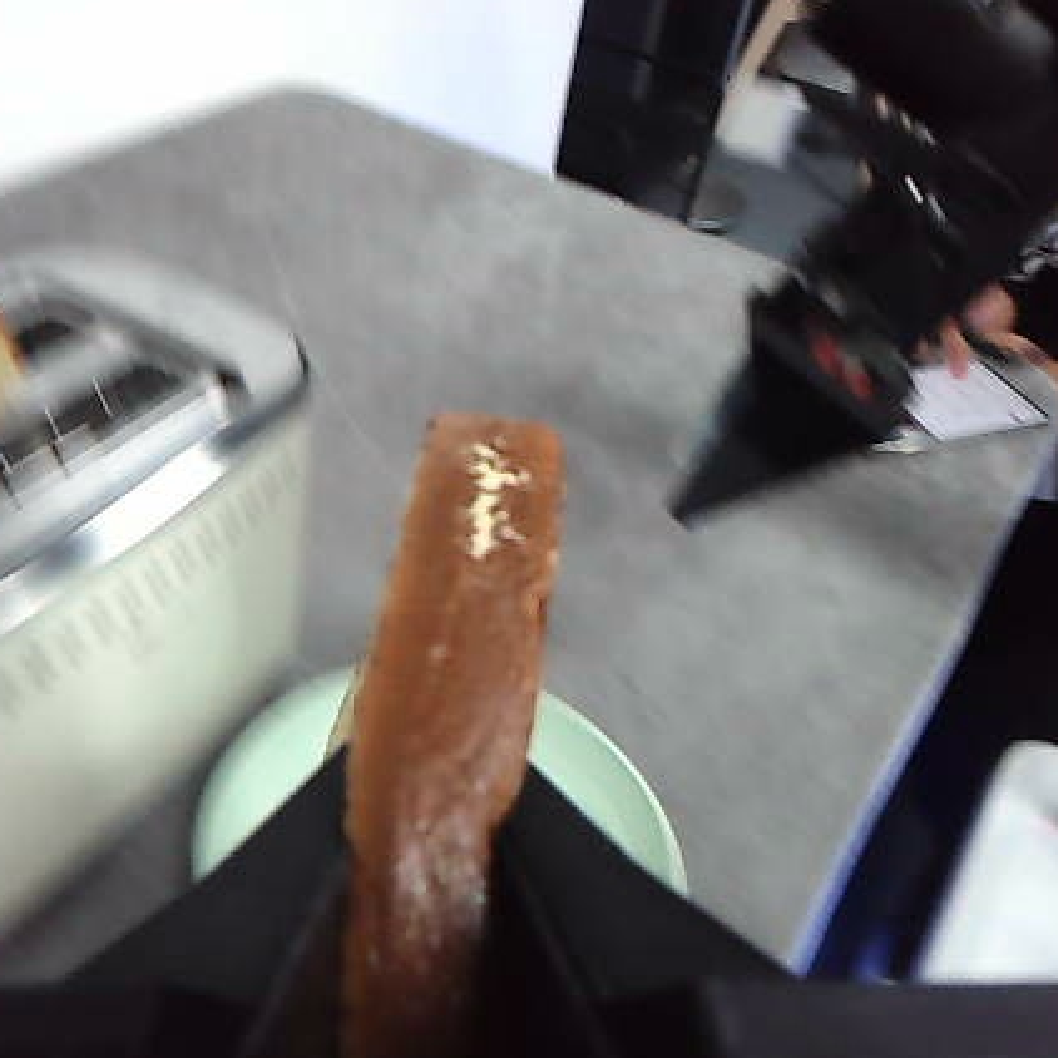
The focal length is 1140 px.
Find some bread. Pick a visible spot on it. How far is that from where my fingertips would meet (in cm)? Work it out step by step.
Where the fingertips would meet: pixel (424, 765), depth ≈ 13.3 cm
Bread: pixel (445, 735), depth ≈ 10.1 cm
Ahead = object depth - fingertip depth = 10.1 - 13.3 = -3.2 cm
Right of the fingertips ≈ 0.2 cm
Down from the fingertips ≈ -0.9 cm
Total distance = √(ahead² + right² + down²) = √((-3.2)² + 0.2² + (-0.9)²) = 3.3 cm
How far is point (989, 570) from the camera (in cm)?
69.7
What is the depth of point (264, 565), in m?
0.472
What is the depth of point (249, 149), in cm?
103.7
